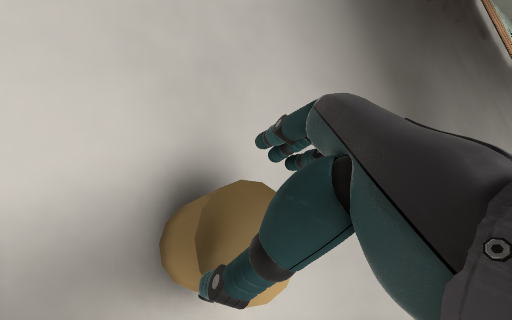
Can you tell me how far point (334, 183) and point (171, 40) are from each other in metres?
0.316

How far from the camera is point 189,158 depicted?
28.1cm

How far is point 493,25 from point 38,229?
149.71 inches

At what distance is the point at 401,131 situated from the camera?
0.237 ft

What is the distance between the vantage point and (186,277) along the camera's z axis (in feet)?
0.615

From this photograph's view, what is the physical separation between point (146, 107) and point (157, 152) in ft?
0.174

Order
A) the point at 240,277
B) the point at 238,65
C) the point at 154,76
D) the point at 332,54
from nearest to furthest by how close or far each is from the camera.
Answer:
the point at 240,277, the point at 154,76, the point at 238,65, the point at 332,54

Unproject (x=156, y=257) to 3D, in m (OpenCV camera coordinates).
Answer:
(-0.094, 0.092, 0.233)

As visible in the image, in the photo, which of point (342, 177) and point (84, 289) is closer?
point (342, 177)

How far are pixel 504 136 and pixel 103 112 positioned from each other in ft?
5.581

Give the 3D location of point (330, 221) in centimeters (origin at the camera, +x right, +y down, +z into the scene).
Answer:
(2.4, 2.0, 8.0)

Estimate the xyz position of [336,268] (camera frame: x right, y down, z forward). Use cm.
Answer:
(11.5, 15.6, 35.2)

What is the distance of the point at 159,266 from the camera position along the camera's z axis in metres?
0.232

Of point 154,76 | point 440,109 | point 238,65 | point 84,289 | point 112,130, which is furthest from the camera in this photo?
point 440,109

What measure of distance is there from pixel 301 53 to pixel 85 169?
404 mm

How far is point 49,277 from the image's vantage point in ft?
0.620

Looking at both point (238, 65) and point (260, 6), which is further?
point (260, 6)

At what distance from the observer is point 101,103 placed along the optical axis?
247mm

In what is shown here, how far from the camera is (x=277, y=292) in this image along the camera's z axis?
17.9 cm

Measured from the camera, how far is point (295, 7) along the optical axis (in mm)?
507

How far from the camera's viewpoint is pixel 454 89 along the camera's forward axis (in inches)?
38.65

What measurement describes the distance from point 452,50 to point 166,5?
54.62 inches

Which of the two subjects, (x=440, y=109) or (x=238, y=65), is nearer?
(x=238, y=65)
